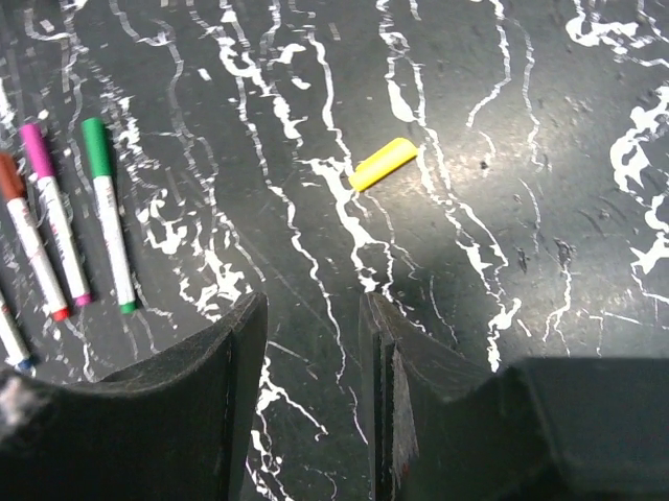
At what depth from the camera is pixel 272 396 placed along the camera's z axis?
0.925 ft

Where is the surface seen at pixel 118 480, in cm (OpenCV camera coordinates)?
(-2.7, 2.9, 5.2)

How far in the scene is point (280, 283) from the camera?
0.272 m

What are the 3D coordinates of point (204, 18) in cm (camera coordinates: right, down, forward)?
(-8.7, -15.6, 26.9)

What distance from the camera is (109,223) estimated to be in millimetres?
293

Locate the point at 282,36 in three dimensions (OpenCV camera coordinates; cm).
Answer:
(-3.3, -13.7, 25.6)

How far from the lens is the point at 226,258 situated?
281 mm

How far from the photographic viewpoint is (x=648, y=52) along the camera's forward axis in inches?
8.12

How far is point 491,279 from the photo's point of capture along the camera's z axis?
237mm

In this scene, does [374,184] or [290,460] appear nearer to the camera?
[374,184]

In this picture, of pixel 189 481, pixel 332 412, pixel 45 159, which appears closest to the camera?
pixel 189 481

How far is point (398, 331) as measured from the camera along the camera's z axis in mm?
103

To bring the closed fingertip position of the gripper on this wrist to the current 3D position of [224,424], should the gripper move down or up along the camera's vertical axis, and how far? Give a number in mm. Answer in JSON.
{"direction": "down", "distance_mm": 21}

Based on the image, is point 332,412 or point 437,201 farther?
point 332,412

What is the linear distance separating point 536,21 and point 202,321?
10.87 inches

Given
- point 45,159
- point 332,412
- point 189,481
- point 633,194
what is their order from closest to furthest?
point 189,481, point 633,194, point 332,412, point 45,159

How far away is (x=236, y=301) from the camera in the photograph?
0.926 feet

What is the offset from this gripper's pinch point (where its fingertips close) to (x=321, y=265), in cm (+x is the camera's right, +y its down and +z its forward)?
(-0.1, -1.0, 11.4)

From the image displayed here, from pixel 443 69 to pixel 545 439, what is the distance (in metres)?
0.236

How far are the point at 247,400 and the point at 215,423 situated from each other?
0.035 meters

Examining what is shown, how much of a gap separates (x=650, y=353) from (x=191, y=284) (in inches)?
11.11

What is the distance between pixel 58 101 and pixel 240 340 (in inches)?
12.02

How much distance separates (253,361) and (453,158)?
0.169m

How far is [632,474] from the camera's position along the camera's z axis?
3.0 centimetres

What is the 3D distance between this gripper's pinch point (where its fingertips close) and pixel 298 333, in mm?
129

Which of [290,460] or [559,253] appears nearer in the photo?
[559,253]

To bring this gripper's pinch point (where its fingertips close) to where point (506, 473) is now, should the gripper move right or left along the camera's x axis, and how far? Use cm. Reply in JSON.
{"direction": "right", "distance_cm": 2.6}
